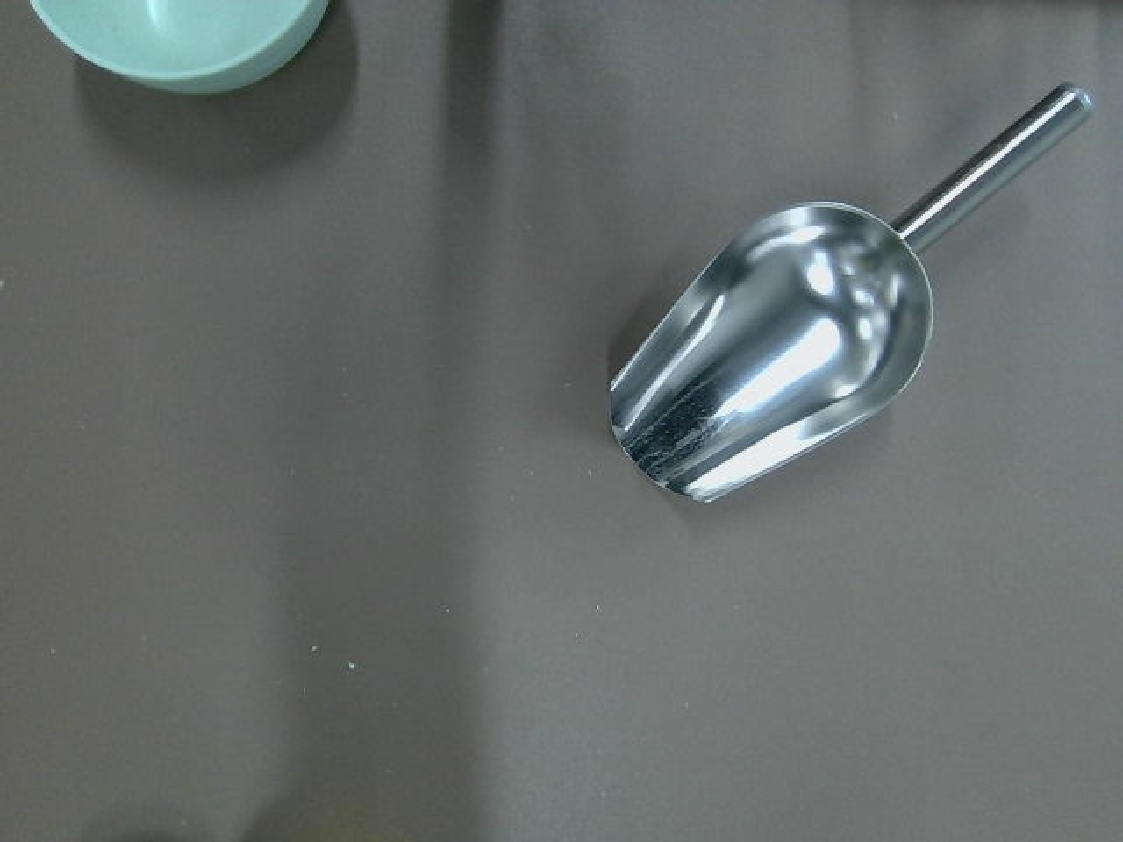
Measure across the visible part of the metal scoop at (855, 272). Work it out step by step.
Actual size ≈ 8.4 cm
Edge pixels: (816, 204), (914, 372)
Apparent size = √((914 - 816)² + (372 - 204)²) = 194 px
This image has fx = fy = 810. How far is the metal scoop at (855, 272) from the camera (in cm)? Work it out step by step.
Depth = focal length · actual size / apparent size = 810 · 8.4 / 194 = 35.1 cm
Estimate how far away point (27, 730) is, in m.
0.379
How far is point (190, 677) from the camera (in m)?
0.380
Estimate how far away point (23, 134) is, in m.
0.389
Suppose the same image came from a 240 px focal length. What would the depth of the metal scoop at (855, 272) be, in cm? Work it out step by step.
Depth = focal length · actual size / apparent size = 240 · 8.4 / 194 = 10.4 cm
